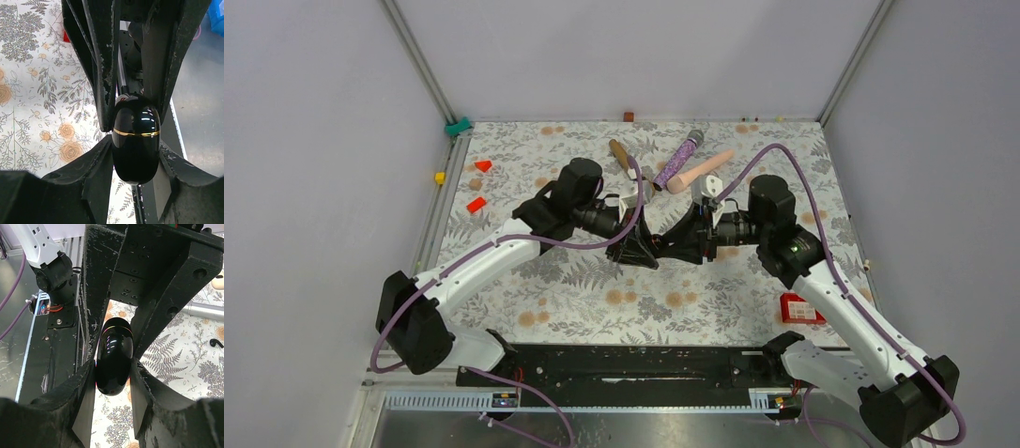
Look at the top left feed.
The real-world width of the charging case at (135,151) is close to 0.9 inches.
The true length of the charging case at (135,151), not its pixel size, is 1.8 inches.
From where the picture was taken, the charging case at (135,151) is about 3.7 inches away.
